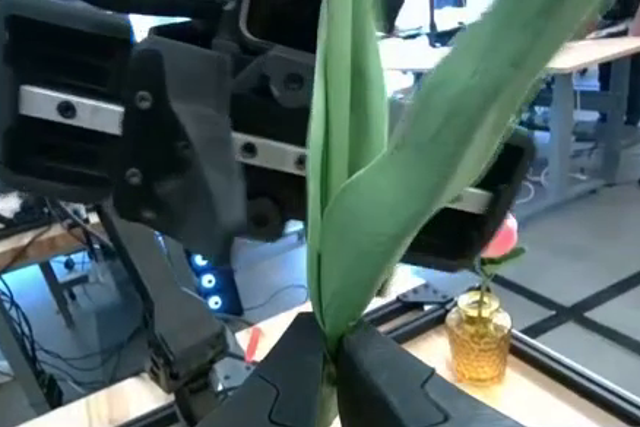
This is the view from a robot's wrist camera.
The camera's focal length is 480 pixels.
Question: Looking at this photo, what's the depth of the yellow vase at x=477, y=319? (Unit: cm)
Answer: 53.5 cm

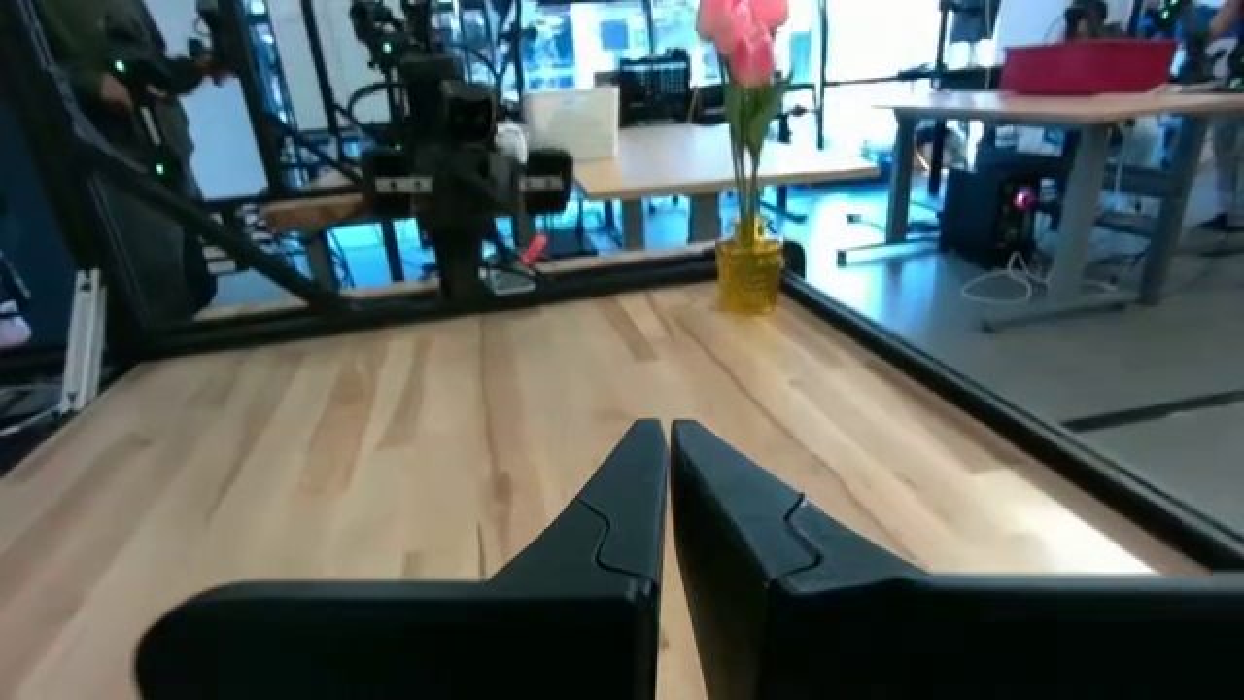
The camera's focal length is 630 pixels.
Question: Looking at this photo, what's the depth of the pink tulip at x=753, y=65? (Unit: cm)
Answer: 48.6 cm

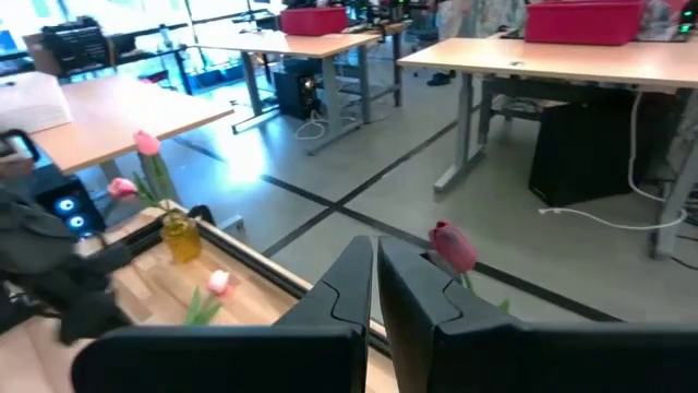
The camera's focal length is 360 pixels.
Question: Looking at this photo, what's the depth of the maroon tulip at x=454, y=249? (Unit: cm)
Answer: 28.9 cm

